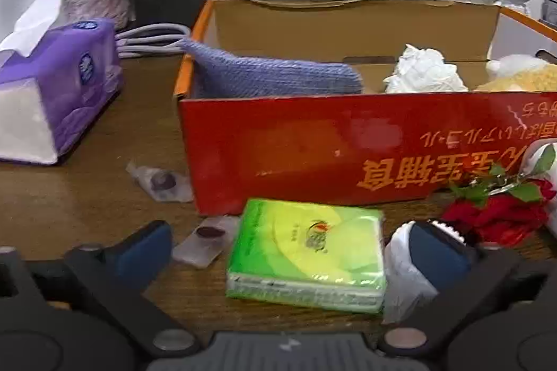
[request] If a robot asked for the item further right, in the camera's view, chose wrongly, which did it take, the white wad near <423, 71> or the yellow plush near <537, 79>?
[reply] the white wad
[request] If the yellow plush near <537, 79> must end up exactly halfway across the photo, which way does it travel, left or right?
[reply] left
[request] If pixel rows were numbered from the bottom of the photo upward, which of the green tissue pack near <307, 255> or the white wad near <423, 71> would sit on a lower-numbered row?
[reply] the green tissue pack
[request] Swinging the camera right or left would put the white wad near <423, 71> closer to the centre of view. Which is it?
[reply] right
